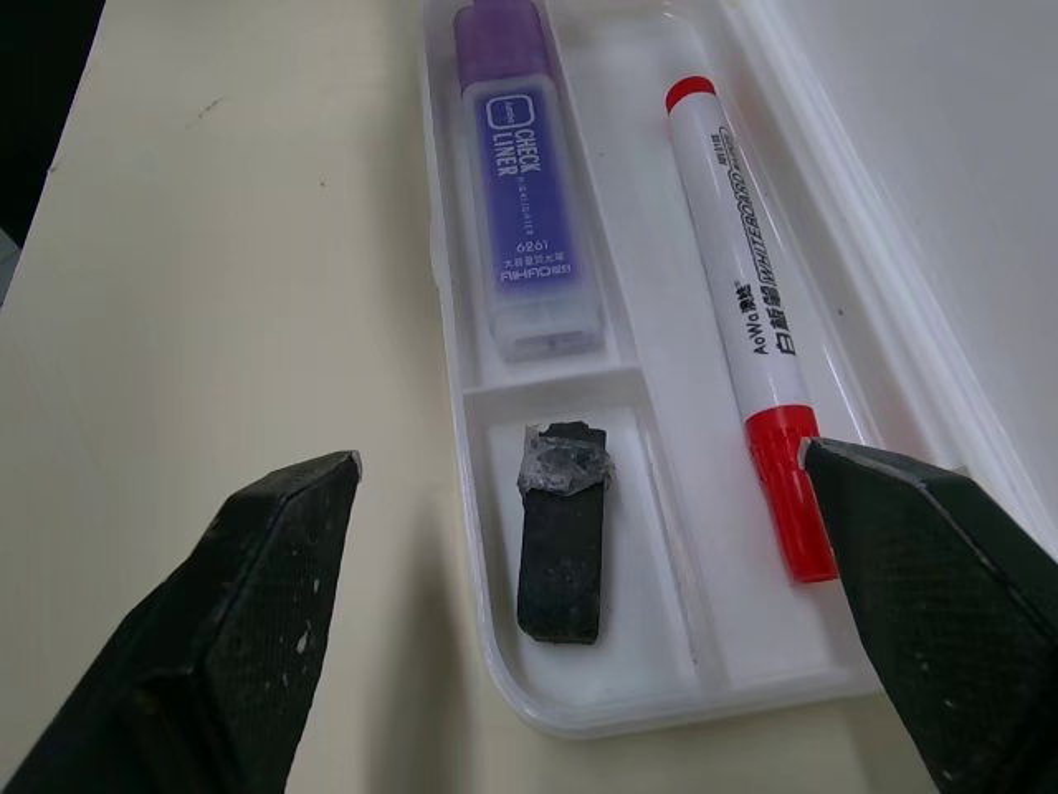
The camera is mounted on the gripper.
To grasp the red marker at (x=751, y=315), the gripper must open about 0.013 m.
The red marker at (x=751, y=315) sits 0.137 m from the camera.
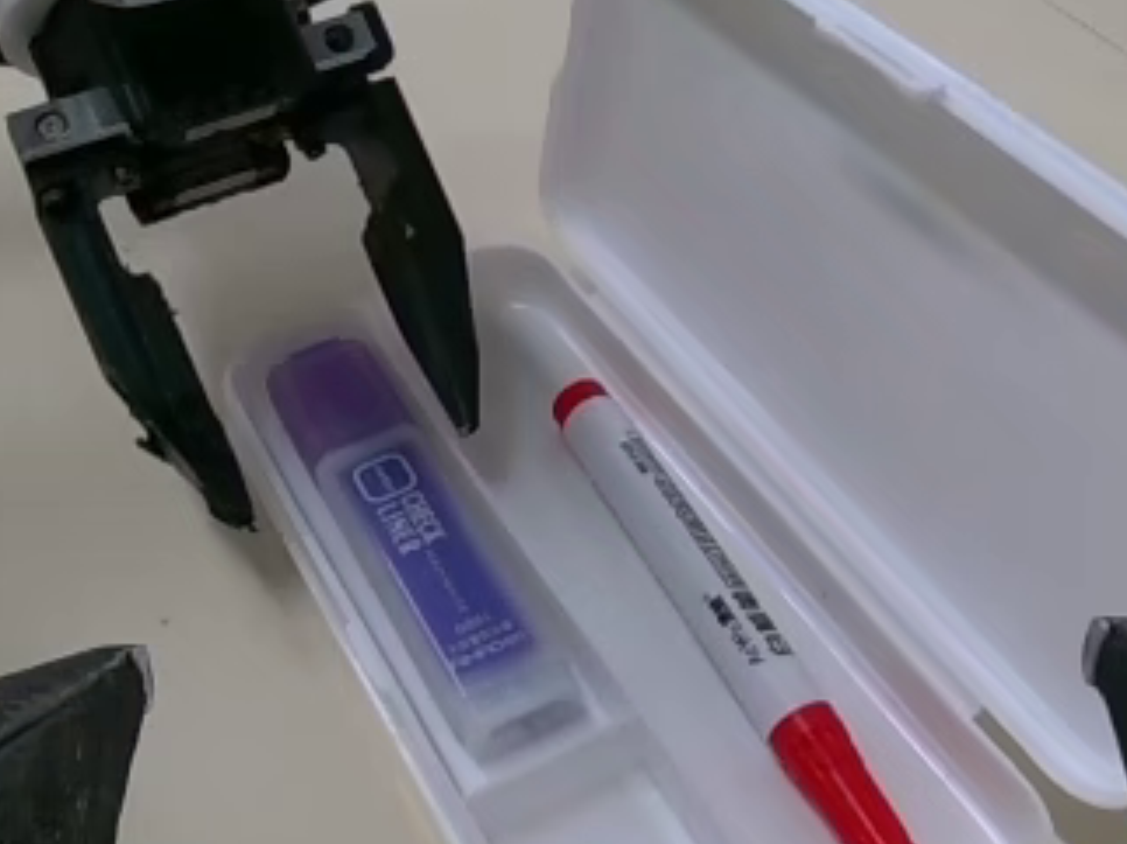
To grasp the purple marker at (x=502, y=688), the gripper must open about 0.024 m.
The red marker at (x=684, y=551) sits 0.274 m from the camera.
